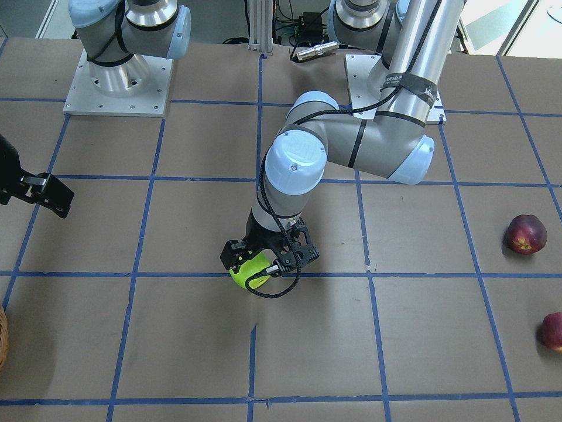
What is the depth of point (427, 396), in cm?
74.8
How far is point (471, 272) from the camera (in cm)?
87.5
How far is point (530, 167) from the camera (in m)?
1.033
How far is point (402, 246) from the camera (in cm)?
90.1
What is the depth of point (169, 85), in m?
1.103
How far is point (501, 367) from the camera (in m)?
0.782
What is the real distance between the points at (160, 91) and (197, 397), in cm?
76.7
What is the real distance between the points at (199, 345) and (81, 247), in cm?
33.8
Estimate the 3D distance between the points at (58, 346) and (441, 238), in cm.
81.7
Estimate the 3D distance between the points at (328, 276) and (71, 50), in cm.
97.0
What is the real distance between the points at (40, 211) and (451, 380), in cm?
92.5
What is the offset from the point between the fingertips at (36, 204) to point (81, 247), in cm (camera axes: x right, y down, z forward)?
-6.8, 8.3, 26.2
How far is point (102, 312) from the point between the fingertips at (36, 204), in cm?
28.5
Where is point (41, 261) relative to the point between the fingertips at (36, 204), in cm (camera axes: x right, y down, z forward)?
-13.7, 11.2, 23.9
